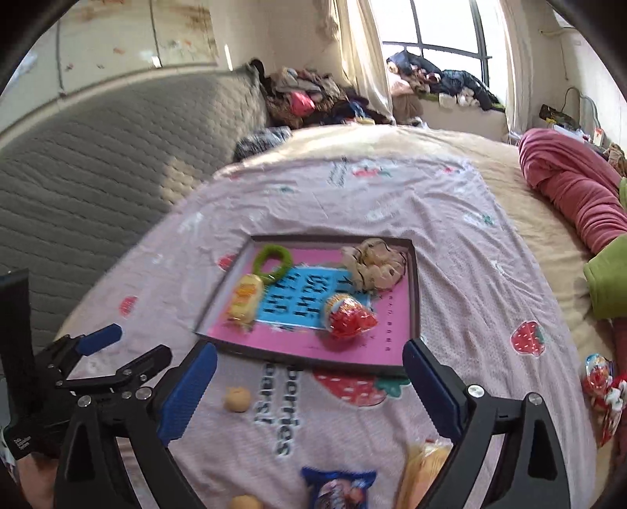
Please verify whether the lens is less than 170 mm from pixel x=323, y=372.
no
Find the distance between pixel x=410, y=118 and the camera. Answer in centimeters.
189.6 cm
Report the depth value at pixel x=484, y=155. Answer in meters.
0.791 m
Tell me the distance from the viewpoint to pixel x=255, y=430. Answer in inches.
9.0 in
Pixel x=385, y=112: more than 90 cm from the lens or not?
yes
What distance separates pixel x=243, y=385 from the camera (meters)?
0.278 m
